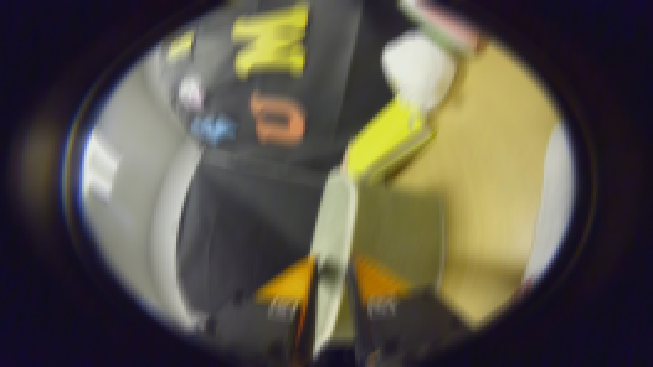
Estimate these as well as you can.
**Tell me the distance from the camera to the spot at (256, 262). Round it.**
approximately 92 cm

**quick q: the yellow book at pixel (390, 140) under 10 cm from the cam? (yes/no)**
no

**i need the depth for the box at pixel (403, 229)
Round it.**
approximately 16 cm

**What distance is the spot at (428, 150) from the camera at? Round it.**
approximately 27 cm

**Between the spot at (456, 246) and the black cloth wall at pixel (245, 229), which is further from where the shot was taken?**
the black cloth wall at pixel (245, 229)

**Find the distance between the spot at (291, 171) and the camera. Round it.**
approximately 107 cm

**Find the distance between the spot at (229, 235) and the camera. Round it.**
approximately 95 cm

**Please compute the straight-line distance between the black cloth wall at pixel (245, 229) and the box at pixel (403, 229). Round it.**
approximately 108 cm

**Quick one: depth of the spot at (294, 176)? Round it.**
approximately 103 cm

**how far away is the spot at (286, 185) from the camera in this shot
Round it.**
approximately 102 cm

